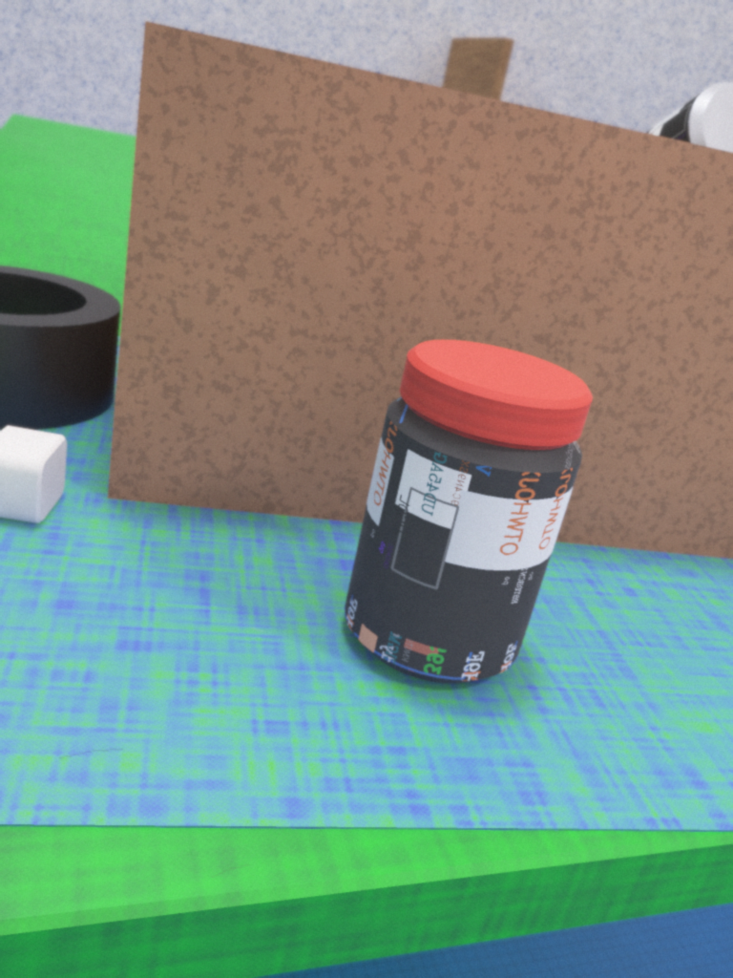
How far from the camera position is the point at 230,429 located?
0.34 meters

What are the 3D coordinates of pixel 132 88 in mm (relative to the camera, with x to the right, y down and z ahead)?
(-879, -1502, 3209)

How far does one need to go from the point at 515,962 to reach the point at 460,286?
108.7cm

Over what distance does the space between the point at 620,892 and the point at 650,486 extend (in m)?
0.20

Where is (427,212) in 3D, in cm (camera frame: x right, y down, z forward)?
(2.2, -10.1, 31.2)

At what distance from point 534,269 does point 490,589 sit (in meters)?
0.14

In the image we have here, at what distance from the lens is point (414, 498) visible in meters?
0.25

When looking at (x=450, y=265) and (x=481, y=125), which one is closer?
(x=481, y=125)

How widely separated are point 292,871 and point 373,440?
0.19 m

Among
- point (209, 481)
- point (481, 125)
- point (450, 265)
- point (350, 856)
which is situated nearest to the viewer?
point (350, 856)

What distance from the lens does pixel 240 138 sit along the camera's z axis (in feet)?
0.95

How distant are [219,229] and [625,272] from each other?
6.17 inches

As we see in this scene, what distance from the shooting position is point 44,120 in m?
1.78

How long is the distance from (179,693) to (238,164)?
0.582ft

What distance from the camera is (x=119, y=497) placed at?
340 millimetres

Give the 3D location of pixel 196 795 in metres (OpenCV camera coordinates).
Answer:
(-0.042, 0.075, 0.210)

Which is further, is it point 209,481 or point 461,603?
point 209,481

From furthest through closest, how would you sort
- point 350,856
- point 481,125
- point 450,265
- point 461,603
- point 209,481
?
point 209,481
point 450,265
point 481,125
point 461,603
point 350,856

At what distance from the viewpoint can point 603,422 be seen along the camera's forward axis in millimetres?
362

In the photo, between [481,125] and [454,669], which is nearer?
[454,669]

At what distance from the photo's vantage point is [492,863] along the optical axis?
0.690 ft

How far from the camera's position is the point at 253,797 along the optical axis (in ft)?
0.70

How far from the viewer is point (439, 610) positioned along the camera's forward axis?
25.4 cm
